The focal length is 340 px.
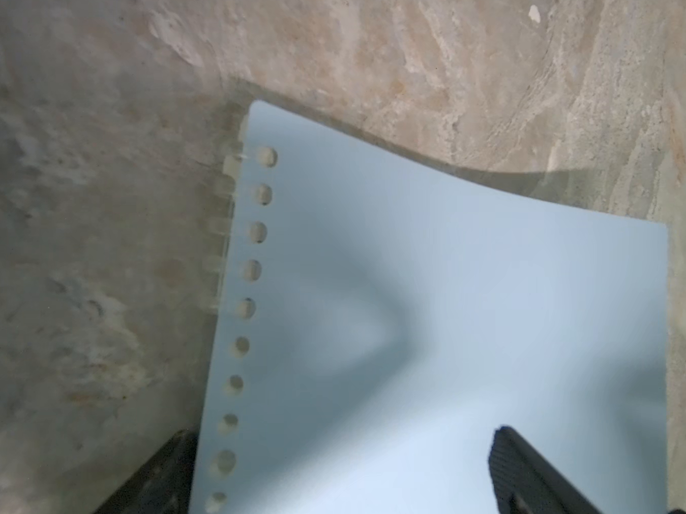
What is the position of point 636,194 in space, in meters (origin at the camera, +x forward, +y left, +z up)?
(0.206, -0.179, 0.036)

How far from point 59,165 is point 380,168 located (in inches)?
3.42

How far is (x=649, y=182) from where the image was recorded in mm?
213

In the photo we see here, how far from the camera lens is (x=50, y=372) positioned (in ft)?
0.258

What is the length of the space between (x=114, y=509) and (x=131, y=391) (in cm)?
2.5

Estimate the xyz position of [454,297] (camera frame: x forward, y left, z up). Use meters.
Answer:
(0.135, -0.044, -0.015)

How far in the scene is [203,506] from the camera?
96 mm

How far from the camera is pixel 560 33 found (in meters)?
0.160

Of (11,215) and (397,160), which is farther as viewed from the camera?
(397,160)

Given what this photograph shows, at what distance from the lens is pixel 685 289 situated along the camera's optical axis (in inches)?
9.98

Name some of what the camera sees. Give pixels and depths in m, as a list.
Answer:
- light blue notebook (442,331): 0.133 m

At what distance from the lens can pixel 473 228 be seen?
139mm

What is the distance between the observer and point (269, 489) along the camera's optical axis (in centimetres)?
10.6

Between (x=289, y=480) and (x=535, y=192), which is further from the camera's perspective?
(x=535, y=192)

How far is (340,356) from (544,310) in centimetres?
10.6

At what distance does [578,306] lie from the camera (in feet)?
0.575

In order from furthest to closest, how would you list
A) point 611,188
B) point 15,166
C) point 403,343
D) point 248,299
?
point 611,188
point 403,343
point 248,299
point 15,166

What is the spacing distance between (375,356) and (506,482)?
0.050m
